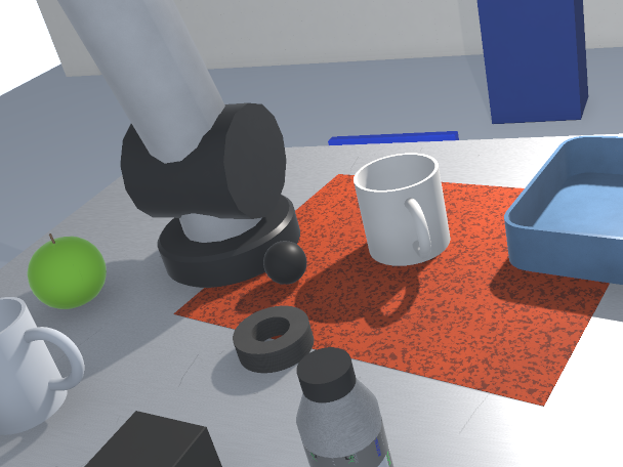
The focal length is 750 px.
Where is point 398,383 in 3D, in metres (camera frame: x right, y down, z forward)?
(0.062, 0.108, 0.541)

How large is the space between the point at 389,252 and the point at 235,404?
0.201 meters

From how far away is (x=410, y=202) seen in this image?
2.076 feet

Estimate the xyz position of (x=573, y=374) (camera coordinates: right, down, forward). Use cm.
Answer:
(17.7, 9.5, 50.8)

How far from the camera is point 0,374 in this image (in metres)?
0.568

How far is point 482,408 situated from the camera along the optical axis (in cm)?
50.1

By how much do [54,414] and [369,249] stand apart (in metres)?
0.306

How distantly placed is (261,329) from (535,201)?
27.2 cm

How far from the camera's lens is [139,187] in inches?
27.85

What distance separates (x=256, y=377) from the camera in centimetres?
58.5

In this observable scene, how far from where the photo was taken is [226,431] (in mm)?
539

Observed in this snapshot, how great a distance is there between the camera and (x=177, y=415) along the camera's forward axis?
22.33 inches

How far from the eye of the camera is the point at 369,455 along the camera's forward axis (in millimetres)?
407

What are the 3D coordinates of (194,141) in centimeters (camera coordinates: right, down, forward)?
(-10.3, -8.1, 66.5)

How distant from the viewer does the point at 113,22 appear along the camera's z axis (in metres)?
0.587

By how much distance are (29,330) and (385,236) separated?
304mm
